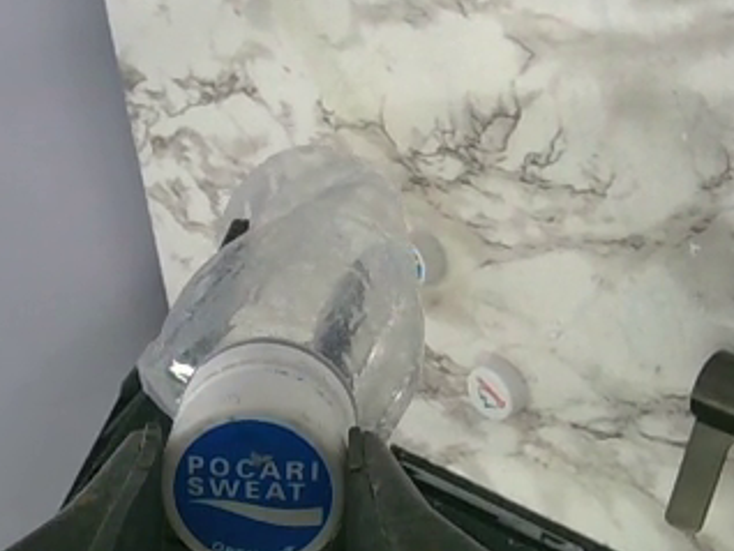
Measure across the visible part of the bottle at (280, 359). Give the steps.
Physical size ~ 5.1 cm
Endpoints: (177, 302), (396, 424)
Size in pixels = sqrt((396 - 177)**2 + (424 - 302)**2) = 251 px
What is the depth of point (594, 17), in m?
0.37
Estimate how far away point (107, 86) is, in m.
0.74
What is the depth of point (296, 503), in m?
0.14
